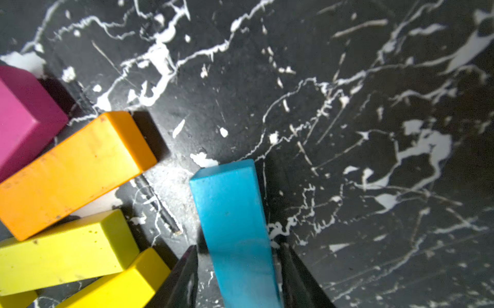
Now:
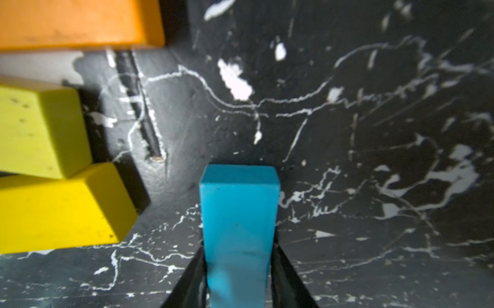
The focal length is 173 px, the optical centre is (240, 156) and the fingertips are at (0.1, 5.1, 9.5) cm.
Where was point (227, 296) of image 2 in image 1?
out of view
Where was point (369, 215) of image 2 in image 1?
[370, 213]
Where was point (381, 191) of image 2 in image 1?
[364, 188]
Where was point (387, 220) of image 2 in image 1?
[392, 210]
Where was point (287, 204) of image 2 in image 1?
[288, 231]
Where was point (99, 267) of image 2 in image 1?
out of view
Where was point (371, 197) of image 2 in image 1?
[358, 196]
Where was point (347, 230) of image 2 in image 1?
[359, 235]
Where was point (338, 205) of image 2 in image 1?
[333, 215]
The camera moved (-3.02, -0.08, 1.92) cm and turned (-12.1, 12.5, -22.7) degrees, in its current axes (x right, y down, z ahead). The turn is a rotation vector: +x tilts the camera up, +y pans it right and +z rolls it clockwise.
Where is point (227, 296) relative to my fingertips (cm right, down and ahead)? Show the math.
Match in image 1: out of view, so can't triangulate
Depth by eye: about 8.6 cm
Right of the camera: about -0.6 cm
Down from the camera: about 6.6 cm
From the fingertips = (right, down, depth) - fingertips = (-0.6, 6.6, 8.6) - (0.1, 5.1, 9.5) = (-0.7, 1.5, -0.9) cm
If I closed now, would that point be between the fingertips? yes
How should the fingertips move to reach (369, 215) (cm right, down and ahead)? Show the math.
Match in image 1: (370, 213)
Lens distortion: small
Without the rotation = (370, 213) rotated by (12.1, -12.5, 22.7) degrees = (294, 202)
Shift in x = 294 - 369 = -75 px
Pixels from centre = 294 - 240 = 54 px
Depth = (focal length * move right - pixels from centre * move ahead) / shift = (173 * (-3.02) - 54 * 1.92) / (-75) = (-522.46 - 103.68) / (-75) = -626.14 / (-75) = 8.3 cm
Right of the camera: about 6.3 cm
Down from the camera: about 2.7 cm
From the fingertips = (right, down, depth) - fingertips = (6.3, 2.7, 8.3) - (0.1, 5.1, 9.5) = (6.2, -2.4, -1.2) cm
If I closed now, would that point be between the fingertips? no
